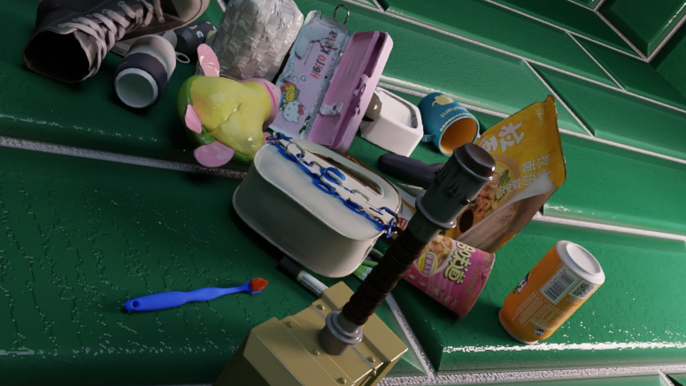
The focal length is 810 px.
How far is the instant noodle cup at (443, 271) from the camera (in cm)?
107.4
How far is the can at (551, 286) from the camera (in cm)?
110.8
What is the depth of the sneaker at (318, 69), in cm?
130.1
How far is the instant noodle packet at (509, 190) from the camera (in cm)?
118.4
